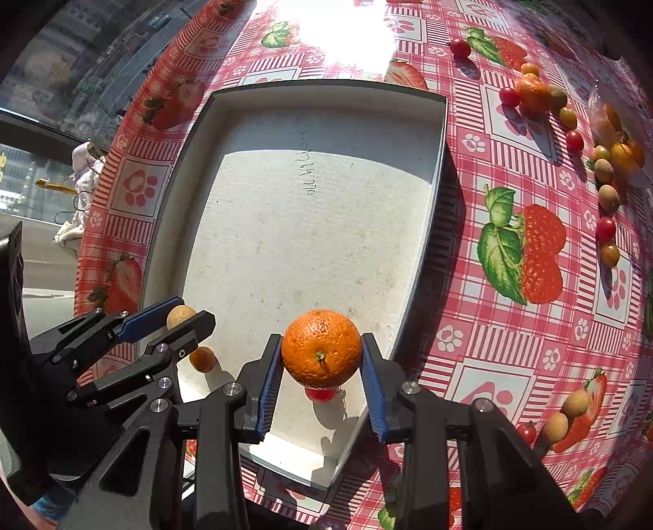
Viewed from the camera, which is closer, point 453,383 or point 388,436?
point 388,436

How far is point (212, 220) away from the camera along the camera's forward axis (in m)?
0.20

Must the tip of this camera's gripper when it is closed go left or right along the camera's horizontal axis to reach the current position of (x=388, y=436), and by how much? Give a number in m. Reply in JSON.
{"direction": "right", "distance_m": 0.019}

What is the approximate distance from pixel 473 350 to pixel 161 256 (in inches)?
10.33

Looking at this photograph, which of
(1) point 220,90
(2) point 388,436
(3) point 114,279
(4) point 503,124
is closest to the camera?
(2) point 388,436

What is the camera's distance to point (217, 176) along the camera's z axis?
201 mm

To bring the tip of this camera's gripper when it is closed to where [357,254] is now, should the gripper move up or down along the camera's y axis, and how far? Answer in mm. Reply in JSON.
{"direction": "up", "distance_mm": 52}

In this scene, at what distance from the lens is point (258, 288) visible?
0.604 ft

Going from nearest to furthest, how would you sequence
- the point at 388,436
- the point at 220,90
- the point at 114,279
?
the point at 388,436, the point at 220,90, the point at 114,279

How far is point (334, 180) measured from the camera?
0.17 metres

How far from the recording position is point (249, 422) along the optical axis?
6.5 cm

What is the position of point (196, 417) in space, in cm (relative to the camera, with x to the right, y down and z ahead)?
(-4.1, 4.5, 6.6)

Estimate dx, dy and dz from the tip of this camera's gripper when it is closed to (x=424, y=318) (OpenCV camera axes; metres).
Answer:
(0.068, -0.010, 0.026)

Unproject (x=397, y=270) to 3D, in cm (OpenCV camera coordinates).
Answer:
(5.0, -0.5, 15.9)

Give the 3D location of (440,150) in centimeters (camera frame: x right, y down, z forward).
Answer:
(7.1, -7.6, 12.2)

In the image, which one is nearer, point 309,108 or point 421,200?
point 421,200

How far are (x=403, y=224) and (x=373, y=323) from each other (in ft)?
0.23

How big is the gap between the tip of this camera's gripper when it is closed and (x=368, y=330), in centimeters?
4.5

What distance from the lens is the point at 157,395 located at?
0.08 m

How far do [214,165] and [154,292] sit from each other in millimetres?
131

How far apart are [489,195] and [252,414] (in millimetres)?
191

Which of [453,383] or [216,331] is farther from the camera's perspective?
[216,331]

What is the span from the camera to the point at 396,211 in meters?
0.16

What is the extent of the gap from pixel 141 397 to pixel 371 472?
178mm

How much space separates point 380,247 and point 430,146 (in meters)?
0.09

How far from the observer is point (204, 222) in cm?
20.2

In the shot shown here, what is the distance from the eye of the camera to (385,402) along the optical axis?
0.07 metres
